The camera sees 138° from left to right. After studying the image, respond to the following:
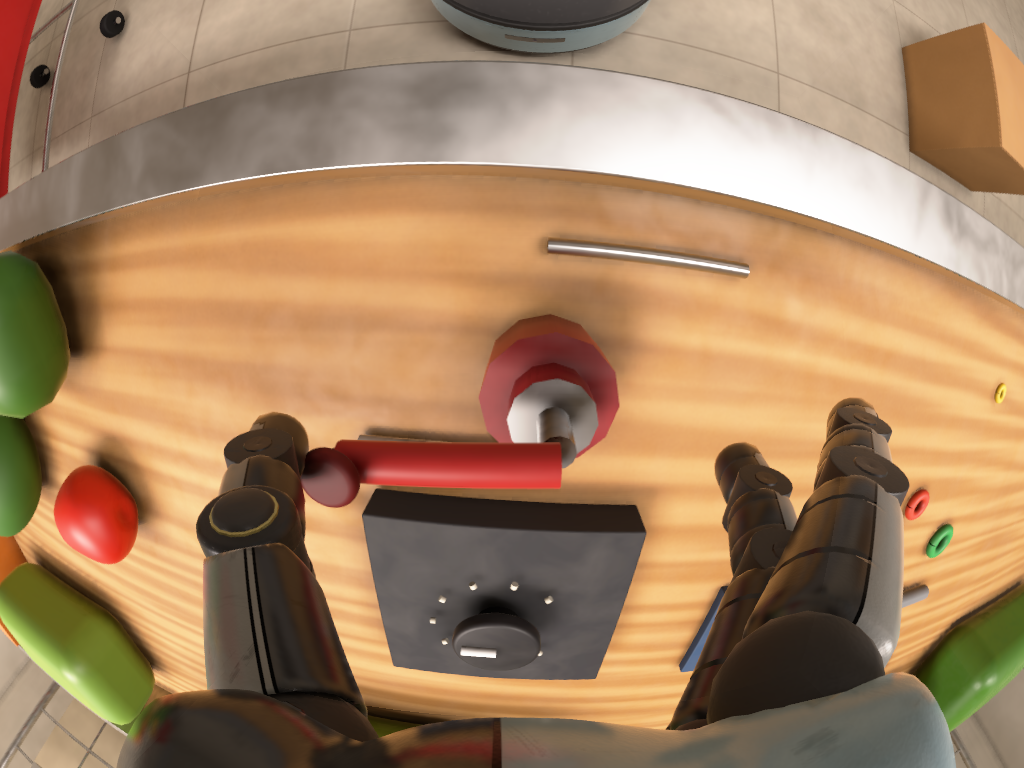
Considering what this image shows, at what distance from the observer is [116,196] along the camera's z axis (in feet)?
0.622

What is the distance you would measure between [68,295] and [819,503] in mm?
555

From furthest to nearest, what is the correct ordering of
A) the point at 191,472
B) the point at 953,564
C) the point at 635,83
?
the point at 953,564, the point at 191,472, the point at 635,83

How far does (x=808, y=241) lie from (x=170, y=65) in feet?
5.923

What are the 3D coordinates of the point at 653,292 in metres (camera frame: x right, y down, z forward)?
(0.089, -0.057, 0.251)

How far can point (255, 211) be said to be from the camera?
23.6 centimetres

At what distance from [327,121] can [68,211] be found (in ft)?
0.875

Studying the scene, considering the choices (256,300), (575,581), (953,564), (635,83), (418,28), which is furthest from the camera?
(418,28)

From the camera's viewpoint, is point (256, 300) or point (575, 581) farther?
point (575, 581)

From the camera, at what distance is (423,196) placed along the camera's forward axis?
23.5 cm

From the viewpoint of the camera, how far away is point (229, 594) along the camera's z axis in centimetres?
6.5

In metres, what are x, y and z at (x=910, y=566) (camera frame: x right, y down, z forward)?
(0.534, 0.244, 0.350)

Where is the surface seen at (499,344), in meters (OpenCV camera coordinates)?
(-0.007, -0.023, 0.242)

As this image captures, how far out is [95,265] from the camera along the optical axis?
0.244 meters

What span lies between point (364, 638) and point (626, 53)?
4.368 ft

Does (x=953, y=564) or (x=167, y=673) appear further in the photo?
(x=167, y=673)

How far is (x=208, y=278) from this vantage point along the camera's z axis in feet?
0.826

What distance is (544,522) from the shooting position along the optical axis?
11.08 inches

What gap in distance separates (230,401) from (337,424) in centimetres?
9.8

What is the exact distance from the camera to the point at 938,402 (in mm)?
270

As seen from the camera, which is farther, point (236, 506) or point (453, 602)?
point (453, 602)

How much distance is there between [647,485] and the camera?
0.300 m

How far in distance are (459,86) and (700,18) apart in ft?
3.992
